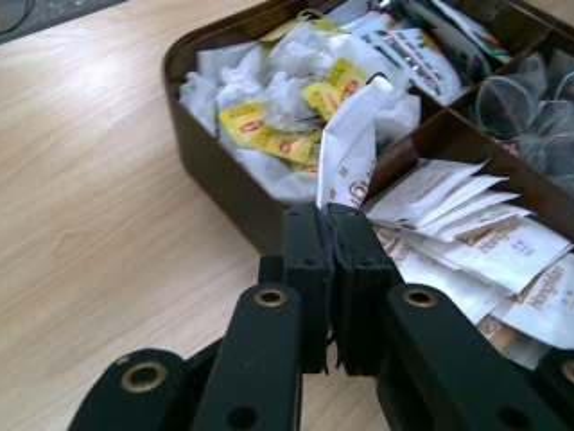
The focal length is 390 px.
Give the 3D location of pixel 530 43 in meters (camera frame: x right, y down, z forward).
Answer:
(0.174, -0.123, 0.276)

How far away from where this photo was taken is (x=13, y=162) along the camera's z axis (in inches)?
9.57

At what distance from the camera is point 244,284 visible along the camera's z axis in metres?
0.214

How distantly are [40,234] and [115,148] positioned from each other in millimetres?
71

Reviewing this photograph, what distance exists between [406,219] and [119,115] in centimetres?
20.4

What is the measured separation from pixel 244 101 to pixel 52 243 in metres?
0.137

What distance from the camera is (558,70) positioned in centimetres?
26.5

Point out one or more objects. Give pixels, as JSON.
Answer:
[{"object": "white paper sachet", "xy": [352, 135]}]

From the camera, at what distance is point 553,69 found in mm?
268

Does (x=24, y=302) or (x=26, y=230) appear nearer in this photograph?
(x=24, y=302)

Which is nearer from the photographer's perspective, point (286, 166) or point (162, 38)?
point (286, 166)

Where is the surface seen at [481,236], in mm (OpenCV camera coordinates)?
(100, 11, 200)

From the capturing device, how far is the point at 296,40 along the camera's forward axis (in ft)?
0.771

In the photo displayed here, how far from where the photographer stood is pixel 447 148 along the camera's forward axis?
0.239m

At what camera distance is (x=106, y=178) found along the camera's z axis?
242mm

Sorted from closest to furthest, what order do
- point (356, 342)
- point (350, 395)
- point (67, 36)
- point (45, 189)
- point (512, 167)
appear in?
1. point (356, 342)
2. point (350, 395)
3. point (512, 167)
4. point (45, 189)
5. point (67, 36)

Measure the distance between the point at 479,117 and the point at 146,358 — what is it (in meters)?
0.248

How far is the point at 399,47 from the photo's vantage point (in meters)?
0.249
